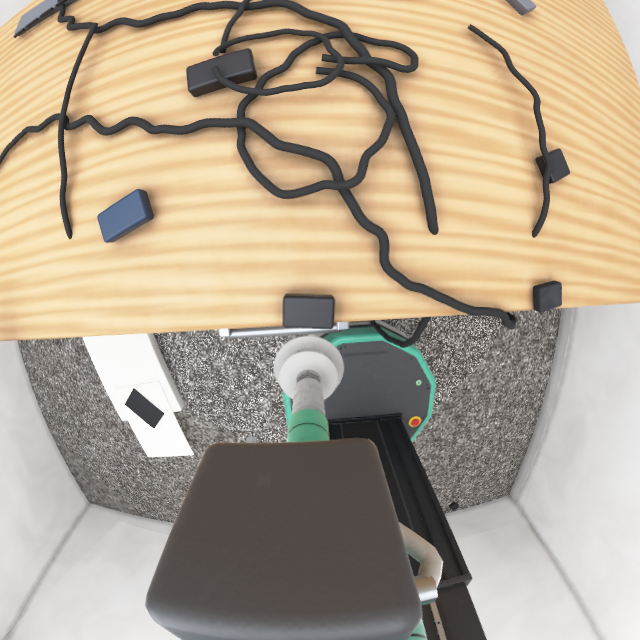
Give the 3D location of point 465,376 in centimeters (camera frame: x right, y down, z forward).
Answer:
(68.1, 26.4, 126.2)

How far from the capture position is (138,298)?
40.6cm

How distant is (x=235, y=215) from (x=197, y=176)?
0.084 metres

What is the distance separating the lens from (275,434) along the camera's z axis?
1310mm

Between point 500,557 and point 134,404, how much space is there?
2.154 meters

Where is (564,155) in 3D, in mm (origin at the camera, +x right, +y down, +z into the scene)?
(448, -302, 354)

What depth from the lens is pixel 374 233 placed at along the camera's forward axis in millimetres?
374

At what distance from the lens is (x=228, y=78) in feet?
0.987

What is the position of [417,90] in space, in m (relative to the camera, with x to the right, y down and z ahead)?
(0.145, -0.342, 0.334)

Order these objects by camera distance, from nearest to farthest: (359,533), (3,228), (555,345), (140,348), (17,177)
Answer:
(359,533)
(17,177)
(3,228)
(140,348)
(555,345)

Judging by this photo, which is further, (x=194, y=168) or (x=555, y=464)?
(x=555, y=464)

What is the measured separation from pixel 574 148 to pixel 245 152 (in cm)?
59.2

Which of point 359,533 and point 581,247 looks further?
point 581,247

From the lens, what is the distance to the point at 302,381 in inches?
6.20

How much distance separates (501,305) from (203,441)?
1400mm

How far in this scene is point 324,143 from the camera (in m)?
0.358

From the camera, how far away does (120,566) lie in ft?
3.519

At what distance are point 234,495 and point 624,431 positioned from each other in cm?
156.6

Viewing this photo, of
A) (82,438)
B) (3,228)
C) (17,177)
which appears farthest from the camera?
(82,438)

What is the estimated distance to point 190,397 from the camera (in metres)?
1.250

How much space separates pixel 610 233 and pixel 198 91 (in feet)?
2.623

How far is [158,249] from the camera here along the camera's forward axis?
0.388 metres

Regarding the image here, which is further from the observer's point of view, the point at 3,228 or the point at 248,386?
the point at 248,386
